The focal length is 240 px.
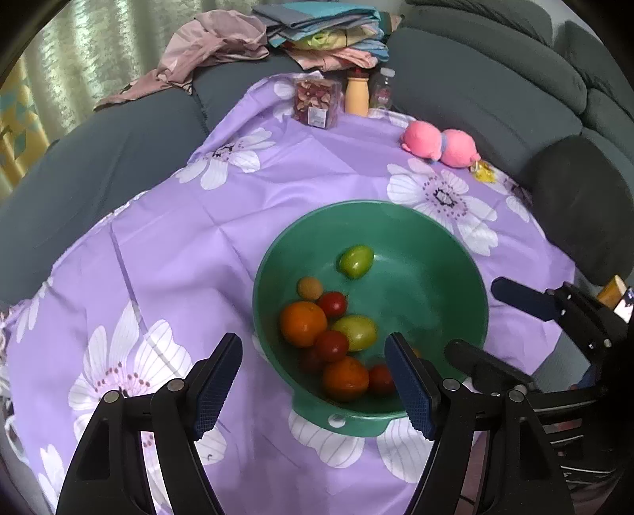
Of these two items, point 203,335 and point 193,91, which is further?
point 193,91

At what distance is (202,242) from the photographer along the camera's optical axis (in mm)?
296

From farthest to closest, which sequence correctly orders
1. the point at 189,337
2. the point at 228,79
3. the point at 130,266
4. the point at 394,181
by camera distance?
the point at 228,79 → the point at 394,181 → the point at 130,266 → the point at 189,337

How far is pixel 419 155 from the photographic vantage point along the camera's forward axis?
0.446 metres

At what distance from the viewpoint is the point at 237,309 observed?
236 mm

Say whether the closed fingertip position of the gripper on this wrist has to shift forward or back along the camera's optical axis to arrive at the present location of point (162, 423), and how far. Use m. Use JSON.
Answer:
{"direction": "back", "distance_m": 0.079}

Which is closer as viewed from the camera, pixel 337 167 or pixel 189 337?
pixel 189 337

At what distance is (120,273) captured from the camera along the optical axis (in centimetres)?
27.9

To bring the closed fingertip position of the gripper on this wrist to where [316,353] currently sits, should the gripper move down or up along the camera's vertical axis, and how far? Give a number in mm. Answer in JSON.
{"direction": "down", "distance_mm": 35}

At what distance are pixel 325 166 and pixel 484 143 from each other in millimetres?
440

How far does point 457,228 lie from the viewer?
1.102ft

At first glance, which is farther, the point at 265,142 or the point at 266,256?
the point at 265,142

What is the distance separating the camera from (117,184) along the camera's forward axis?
36.4 centimetres

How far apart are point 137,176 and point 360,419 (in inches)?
22.28

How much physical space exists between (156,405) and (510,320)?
0.357 meters

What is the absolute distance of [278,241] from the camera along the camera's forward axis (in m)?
0.217

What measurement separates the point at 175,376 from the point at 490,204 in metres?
0.587

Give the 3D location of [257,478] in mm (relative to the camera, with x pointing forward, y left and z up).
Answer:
(163, 55, -193)

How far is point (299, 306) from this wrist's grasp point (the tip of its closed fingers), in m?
0.094

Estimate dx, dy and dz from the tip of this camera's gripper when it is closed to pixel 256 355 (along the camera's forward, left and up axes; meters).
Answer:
(0.076, 0.053, -0.041)

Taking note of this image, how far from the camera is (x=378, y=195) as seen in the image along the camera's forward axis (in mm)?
345

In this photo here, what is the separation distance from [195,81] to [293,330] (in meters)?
0.561

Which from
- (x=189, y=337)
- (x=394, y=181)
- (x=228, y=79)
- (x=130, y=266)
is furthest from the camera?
(x=228, y=79)

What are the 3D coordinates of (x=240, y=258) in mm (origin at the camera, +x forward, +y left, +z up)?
(293, 94, 17)

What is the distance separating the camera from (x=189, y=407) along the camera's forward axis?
0.208 ft

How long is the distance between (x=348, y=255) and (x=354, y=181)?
0.477 ft

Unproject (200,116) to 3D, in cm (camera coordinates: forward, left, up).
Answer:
(42.1, 25.8, 34.7)
